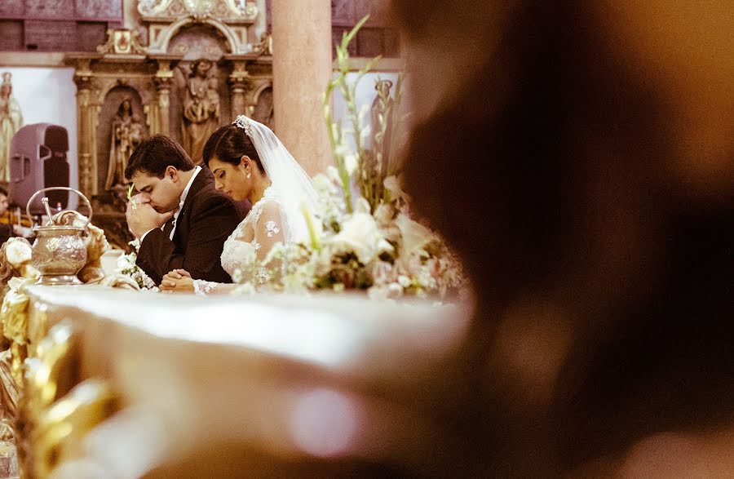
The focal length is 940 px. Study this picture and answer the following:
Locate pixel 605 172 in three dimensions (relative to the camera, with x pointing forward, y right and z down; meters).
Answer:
(0.70, 0.18, -0.05)

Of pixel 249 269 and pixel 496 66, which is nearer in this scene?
pixel 496 66

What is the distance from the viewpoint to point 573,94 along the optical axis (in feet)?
2.31

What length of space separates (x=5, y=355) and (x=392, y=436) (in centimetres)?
400

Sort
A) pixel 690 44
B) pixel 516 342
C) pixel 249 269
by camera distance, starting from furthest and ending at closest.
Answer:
pixel 249 269 → pixel 516 342 → pixel 690 44

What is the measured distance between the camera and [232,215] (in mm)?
4363

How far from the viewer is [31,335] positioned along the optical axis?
240cm

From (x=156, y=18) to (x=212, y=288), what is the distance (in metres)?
11.5

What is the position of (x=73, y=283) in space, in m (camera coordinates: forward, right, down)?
(3.55, -1.10, 0.17)

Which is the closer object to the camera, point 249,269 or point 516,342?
point 516,342

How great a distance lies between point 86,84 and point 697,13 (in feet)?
46.8

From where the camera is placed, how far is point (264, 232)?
3906 millimetres

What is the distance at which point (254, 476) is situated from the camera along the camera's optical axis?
0.88 meters

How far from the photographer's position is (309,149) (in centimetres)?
619

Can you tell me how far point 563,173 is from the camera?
0.72m

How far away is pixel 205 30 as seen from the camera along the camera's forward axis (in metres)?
14.7

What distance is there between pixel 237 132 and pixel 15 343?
1385mm

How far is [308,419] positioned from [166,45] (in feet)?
46.6

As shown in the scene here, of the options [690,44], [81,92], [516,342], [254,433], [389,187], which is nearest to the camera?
[690,44]

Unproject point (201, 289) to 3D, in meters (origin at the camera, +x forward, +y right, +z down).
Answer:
(3.95, -0.69, 0.21)

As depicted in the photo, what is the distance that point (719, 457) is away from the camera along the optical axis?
733 millimetres

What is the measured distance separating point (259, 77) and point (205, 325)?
14006mm

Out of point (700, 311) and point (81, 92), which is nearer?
point (700, 311)
